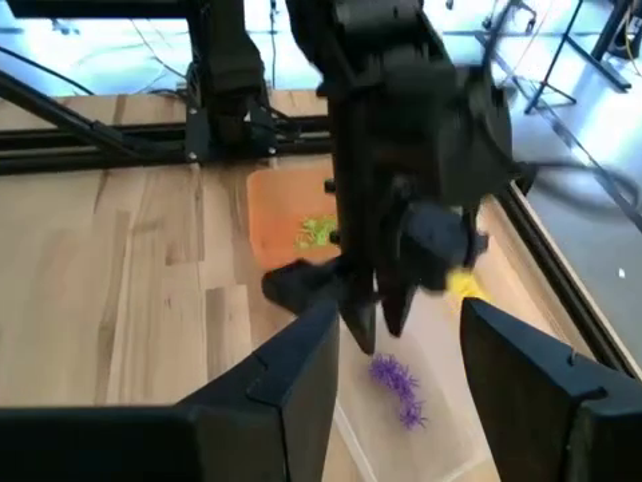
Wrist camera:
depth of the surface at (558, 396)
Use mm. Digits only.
59
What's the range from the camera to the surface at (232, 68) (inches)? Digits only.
20.9
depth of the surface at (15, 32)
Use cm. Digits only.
245.1
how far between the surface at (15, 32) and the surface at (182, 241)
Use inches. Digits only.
103.8
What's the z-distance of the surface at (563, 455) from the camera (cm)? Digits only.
5.8
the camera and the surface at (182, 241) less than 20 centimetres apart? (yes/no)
No.
